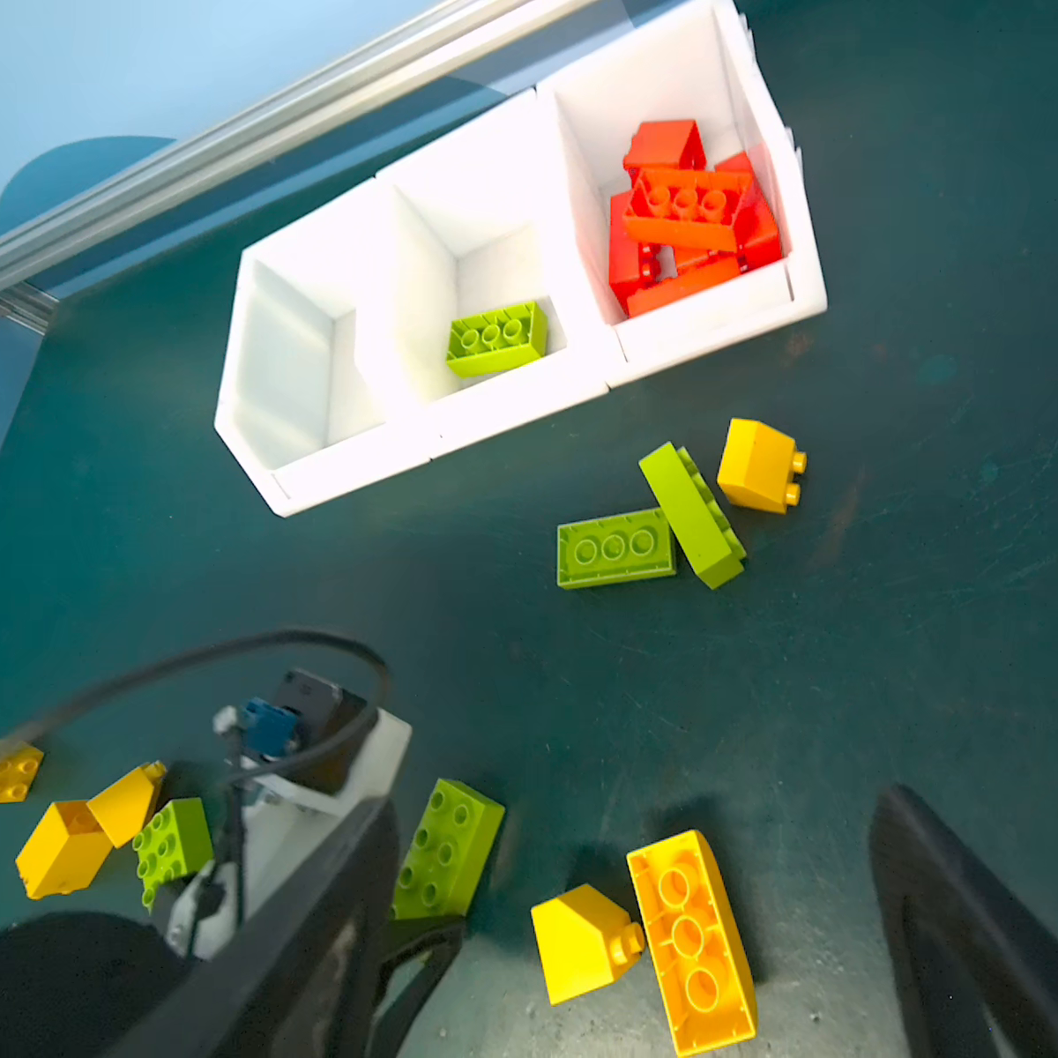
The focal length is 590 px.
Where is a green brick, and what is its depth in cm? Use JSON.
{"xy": [710, 545], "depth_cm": 28.0}
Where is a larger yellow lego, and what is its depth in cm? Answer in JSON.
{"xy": [698, 957], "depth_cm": 23.4}
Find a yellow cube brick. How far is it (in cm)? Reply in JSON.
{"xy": [763, 460], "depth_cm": 28.9}
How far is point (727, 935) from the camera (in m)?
0.231
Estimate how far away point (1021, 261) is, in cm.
29.9
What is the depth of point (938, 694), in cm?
25.1
